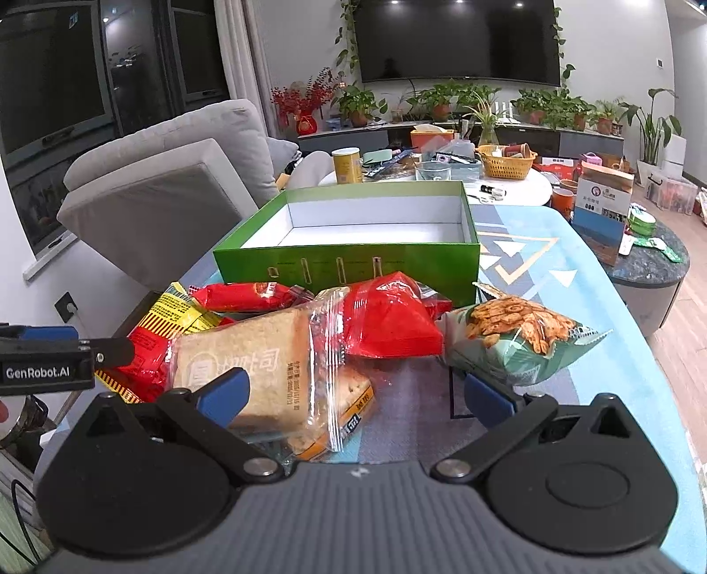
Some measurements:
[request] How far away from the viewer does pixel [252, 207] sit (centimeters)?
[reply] Roughly 69.4 cm.
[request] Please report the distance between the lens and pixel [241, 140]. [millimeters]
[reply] Roughly 594 mm.
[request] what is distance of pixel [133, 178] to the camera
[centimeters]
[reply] Roughly 52.0 cm.
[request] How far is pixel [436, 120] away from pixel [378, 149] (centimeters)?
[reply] Roughly 48.9 cm.
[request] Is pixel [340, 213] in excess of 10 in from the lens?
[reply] Yes.
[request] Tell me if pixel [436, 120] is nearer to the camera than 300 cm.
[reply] Yes.
